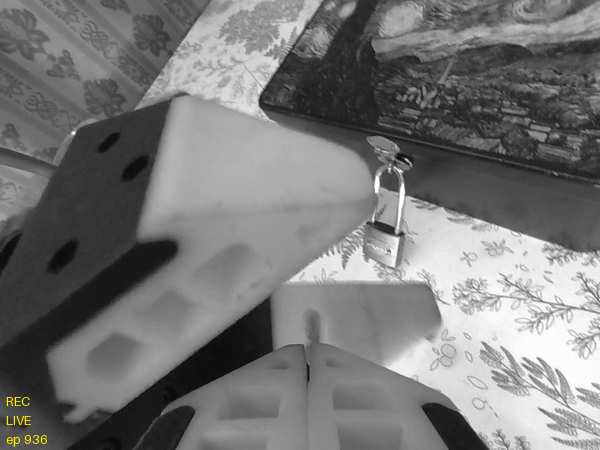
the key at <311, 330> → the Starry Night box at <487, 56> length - 18.2 cm
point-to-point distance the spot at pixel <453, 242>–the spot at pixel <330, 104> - 12.8 cm
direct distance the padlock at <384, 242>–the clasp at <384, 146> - 6.9 cm
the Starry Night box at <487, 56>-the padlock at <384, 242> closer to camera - the Starry Night box
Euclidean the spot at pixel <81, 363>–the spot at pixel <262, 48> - 49.5 cm
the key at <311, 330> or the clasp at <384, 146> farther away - the clasp
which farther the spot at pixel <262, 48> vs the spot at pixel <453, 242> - the spot at pixel <262, 48>
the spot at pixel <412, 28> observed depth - 24.1 cm
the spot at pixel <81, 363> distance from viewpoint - 5.2 cm
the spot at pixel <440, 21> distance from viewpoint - 23.1 cm
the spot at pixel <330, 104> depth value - 24.8 cm
